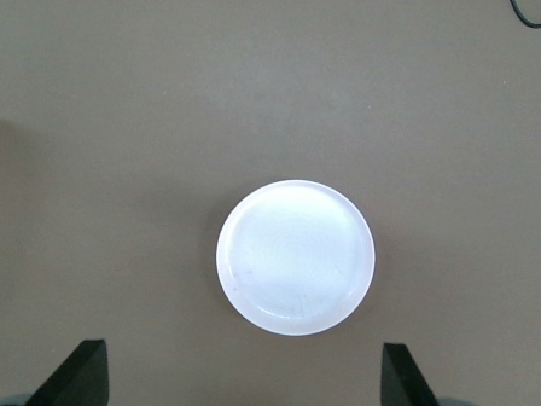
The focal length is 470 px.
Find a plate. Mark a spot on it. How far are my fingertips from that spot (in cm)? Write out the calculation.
Where the fingertips would meet: at (248, 354), depth ≈ 16.4 cm
Plate: at (296, 254), depth ≈ 55.4 cm
Forward = object depth - fingertip depth = 55.4 - 16.4 = 39.0 cm
Right of the fingertips ≈ 3.1 cm
Down from the fingertips ≈ 2.3 cm
Total distance = sqrt(forward^2 + right^2 + down^2) = sqrt(39.0^2 + 3.1^2 + 2.3^2) = 39.2 cm
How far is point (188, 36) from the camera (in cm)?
54.5
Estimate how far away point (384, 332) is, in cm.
56.7
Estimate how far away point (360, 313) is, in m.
0.566
